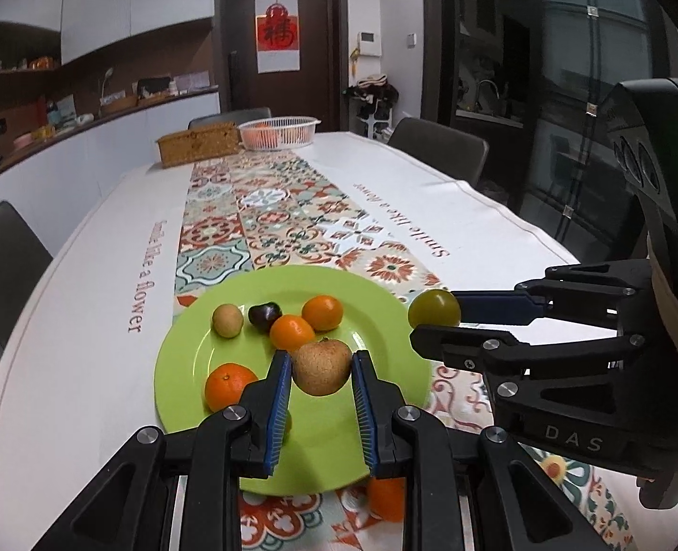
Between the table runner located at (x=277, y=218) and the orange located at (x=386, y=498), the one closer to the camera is the orange.
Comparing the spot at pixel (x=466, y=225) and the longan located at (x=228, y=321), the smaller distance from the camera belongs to the longan located at (x=228, y=321).
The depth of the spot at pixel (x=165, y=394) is 17.4 centimetres.
